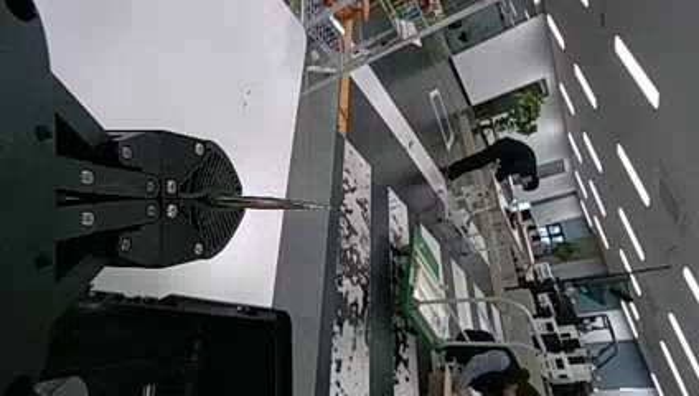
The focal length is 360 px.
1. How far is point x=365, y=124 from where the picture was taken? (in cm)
That's 322.0 centimeters.
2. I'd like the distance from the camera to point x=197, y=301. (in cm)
32.0 centimeters or so.
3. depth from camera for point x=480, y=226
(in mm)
About 6471 millimeters.
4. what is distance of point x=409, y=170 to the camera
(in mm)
That's 3989 millimeters.
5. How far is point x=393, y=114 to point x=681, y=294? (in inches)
Close to 219.4 inches.
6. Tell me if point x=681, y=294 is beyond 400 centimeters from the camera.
Yes
